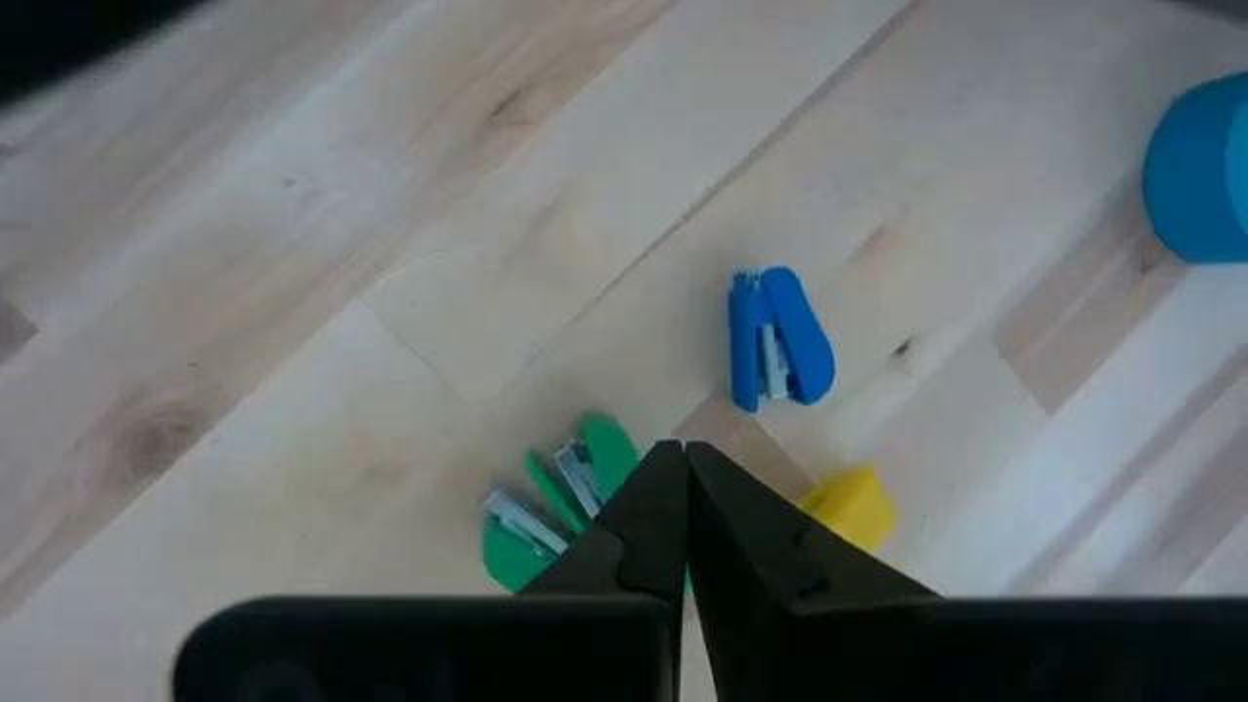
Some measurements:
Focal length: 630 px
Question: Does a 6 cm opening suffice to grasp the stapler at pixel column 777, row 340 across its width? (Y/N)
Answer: Y

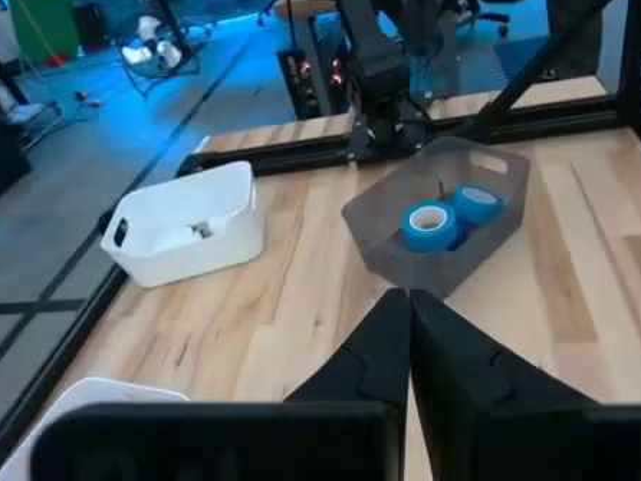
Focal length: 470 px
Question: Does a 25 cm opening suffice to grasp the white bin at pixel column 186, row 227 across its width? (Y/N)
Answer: Y

